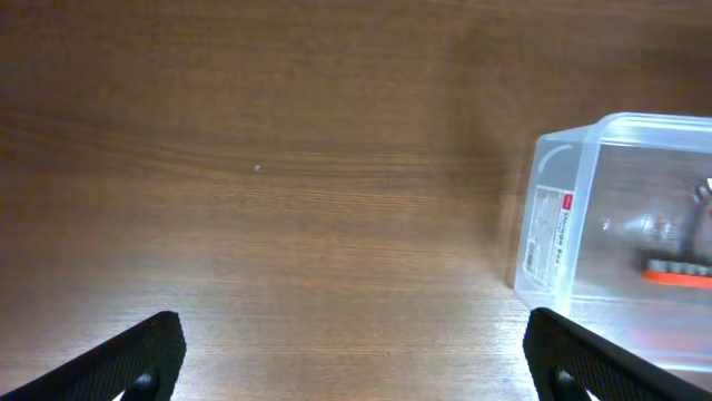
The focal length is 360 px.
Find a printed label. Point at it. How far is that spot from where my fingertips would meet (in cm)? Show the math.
Where the fingertips would meet: at (354, 329), depth: about 9.5 cm
Printed label: at (547, 238), depth: about 29.6 cm
Ahead = object depth - fingertip depth = 29.6 - 9.5 = 20.1 cm
Right of the fingertips: about 15.7 cm
Down from the fingertips: about -0.3 cm
Straight-line distance = sqrt(ahead^2 + right^2 + down^2) = sqrt(20.1^2 + 15.7^2 + (-0.3)^2) = 25.5 cm
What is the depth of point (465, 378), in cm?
37.9
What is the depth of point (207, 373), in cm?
37.1
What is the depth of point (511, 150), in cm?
34.8
